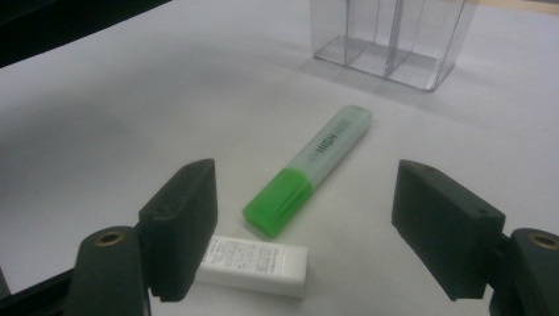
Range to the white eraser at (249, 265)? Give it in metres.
0.134 metres
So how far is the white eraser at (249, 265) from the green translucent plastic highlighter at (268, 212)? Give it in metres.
0.037 metres
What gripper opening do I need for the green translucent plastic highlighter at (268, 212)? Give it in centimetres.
2.3 centimetres
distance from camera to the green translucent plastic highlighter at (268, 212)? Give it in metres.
0.164 metres
